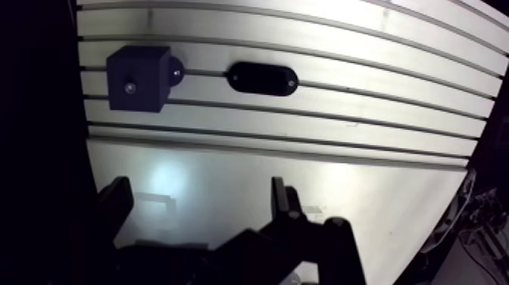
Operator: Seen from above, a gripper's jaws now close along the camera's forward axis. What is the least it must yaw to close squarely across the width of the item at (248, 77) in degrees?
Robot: 6 deg
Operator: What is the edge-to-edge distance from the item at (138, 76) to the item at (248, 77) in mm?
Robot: 81 millimeters
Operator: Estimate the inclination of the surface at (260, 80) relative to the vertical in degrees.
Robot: 79 deg
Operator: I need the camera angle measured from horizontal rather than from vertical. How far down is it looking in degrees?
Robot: 61 deg
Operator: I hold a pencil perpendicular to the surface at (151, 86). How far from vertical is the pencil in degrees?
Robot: 3 deg
